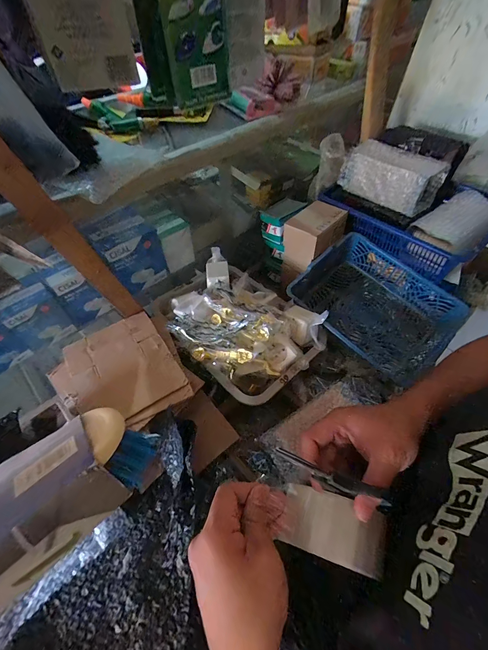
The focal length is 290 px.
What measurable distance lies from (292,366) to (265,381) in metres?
0.056

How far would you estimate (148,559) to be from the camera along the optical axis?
30.5 cm

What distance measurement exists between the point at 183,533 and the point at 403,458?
22.7 cm

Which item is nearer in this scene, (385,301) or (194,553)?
(194,553)

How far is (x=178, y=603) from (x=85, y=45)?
55.9 centimetres

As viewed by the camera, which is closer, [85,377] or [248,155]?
[85,377]

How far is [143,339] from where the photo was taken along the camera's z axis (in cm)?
53.0

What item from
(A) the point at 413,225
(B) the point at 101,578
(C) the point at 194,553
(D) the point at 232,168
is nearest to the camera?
(C) the point at 194,553

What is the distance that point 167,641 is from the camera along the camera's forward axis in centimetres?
24.9

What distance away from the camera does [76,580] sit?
1.061 feet

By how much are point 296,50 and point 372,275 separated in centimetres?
53.5

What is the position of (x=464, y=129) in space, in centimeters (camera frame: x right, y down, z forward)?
(49.9, -44.2, 66.3)

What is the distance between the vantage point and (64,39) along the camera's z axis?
305 millimetres

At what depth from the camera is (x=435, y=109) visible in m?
0.662

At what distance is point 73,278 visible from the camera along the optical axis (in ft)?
1.637

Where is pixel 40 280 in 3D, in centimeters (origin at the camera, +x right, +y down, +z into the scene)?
(-32.4, -7.1, 46.7)

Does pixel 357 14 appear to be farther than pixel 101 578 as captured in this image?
Yes

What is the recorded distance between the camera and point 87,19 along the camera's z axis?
11.55 inches

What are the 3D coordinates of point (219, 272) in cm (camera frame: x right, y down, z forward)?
(-5.3, -11.1, 62.5)

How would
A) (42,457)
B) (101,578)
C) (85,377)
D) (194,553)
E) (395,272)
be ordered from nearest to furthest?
(42,457), (194,553), (101,578), (85,377), (395,272)

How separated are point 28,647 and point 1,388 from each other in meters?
0.458

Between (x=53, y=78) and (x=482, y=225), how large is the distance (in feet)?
2.400

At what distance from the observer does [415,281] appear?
2.034 feet
